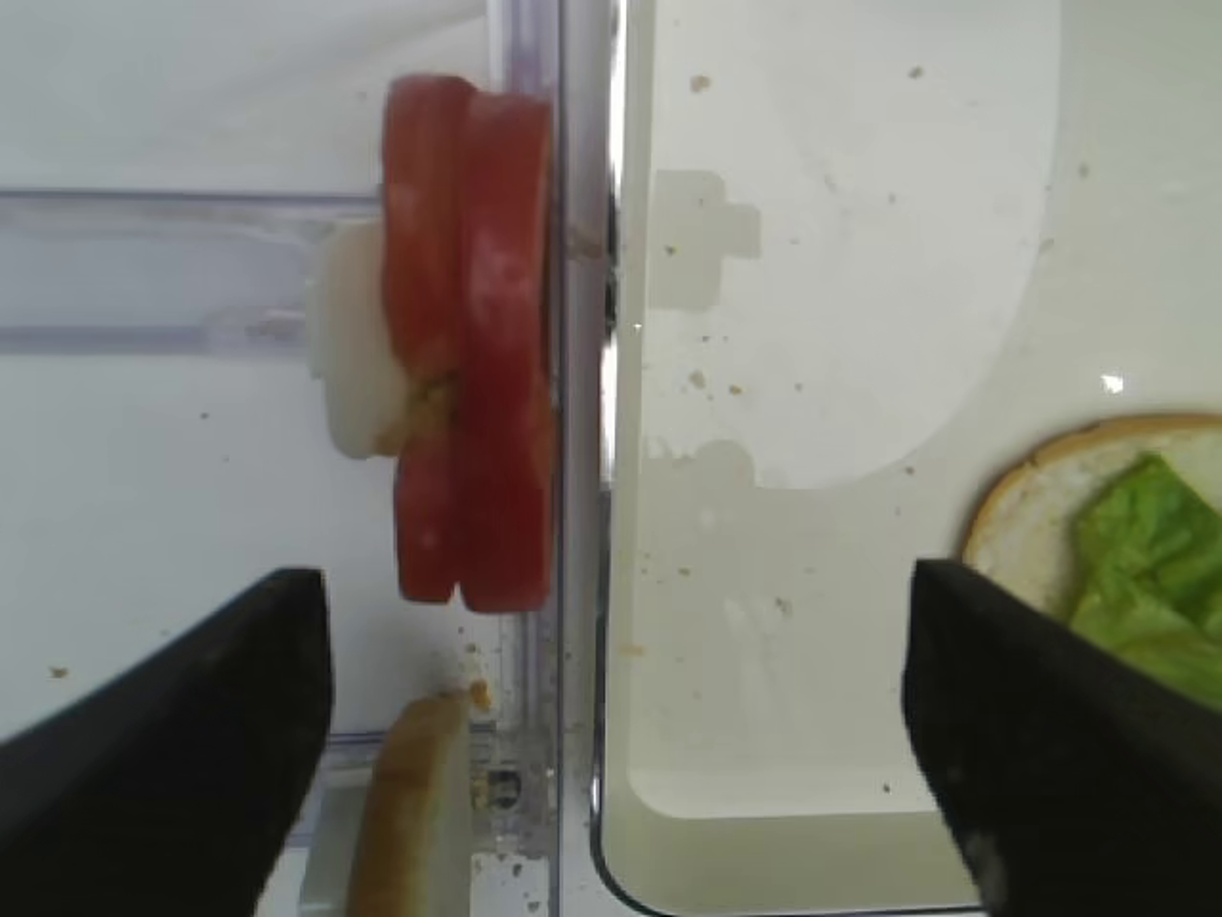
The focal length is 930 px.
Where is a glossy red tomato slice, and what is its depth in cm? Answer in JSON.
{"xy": [426, 535], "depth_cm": 15.9}
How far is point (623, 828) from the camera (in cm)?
25.1
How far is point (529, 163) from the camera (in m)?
0.14
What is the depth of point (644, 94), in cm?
19.1
